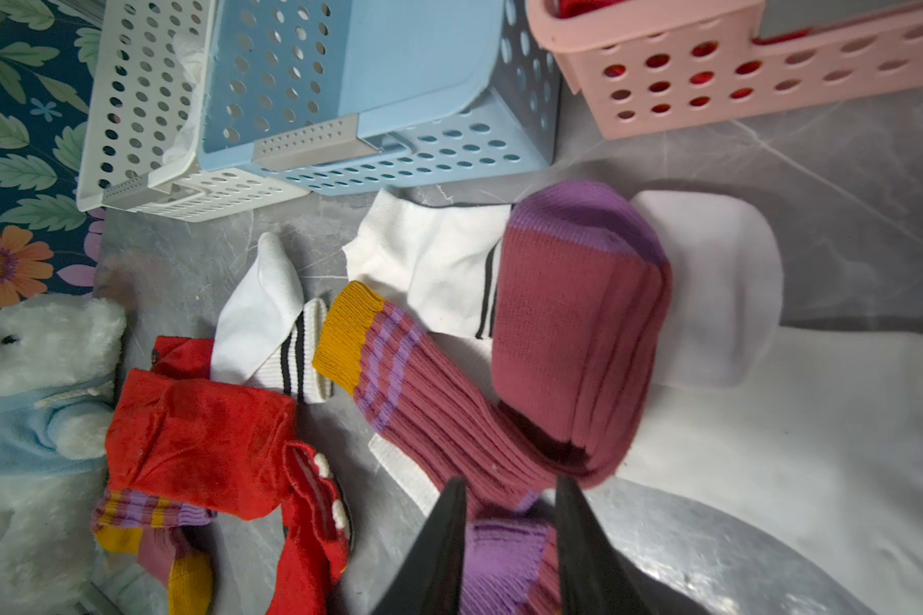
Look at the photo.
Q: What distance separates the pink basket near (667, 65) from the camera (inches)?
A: 4.9
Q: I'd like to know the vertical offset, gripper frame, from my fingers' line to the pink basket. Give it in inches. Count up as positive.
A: +4.0
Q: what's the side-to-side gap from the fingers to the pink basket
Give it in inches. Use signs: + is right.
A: +2.3
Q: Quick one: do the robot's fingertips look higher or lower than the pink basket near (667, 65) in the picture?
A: lower
